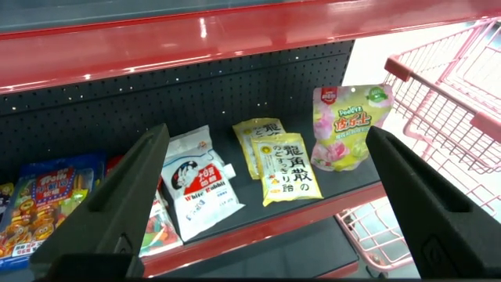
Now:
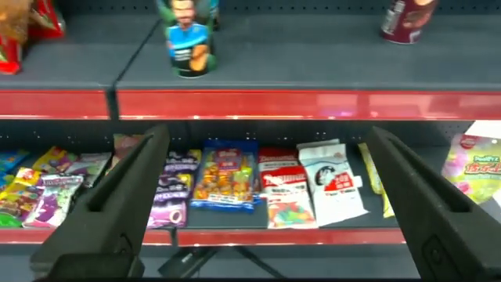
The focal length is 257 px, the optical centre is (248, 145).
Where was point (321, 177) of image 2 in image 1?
[179, 178]
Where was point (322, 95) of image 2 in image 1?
out of view
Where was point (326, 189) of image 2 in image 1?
[186, 191]
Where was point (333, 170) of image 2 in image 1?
[195, 165]
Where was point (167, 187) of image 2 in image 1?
out of view
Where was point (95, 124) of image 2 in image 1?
out of view
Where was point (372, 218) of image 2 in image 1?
[249, 212]
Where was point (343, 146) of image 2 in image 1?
[206, 130]
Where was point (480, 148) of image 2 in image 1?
[342, 100]
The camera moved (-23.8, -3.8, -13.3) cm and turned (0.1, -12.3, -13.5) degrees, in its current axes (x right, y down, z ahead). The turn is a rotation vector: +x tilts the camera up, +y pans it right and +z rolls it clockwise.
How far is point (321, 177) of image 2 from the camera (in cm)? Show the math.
Same point in image 1: (179, 178)
Lens distortion: small
With the camera's turn undone = (179, 178) rotated by (-0.1, 12.3, 13.5) degrees = (230, 167)
Parallax in x = 230 - 321 = -91 px
Pixels from centre = 230 - 248 = -18 px
Depth = (focal length × move right - pixels from centre × move ahead) / parallax = (257 × (-23.8) - (-18) × (-13.3)) / (-91) = (-6116.6 - 239.4) / (-91) = -6356 / (-91) = 69.8 cm
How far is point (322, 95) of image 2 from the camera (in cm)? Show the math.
Same point in image 1: out of view, so can't triangulate
Depth by eye ≈ 34.2 cm
